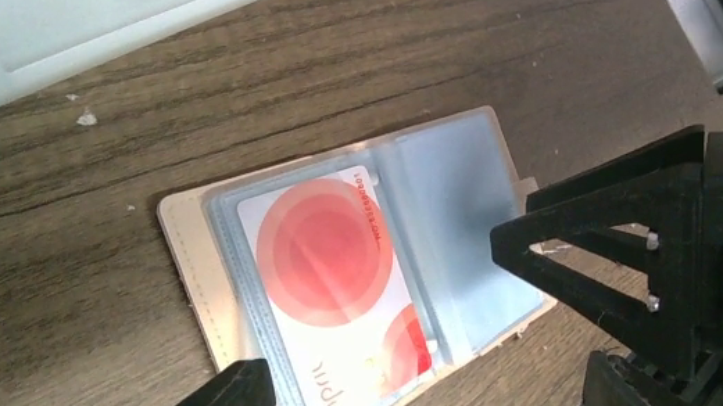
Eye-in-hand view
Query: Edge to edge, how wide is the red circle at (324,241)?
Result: roughly 51 mm
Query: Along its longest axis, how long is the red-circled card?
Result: roughly 86 mm
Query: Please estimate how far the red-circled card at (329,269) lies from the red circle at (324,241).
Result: roughly 10 mm
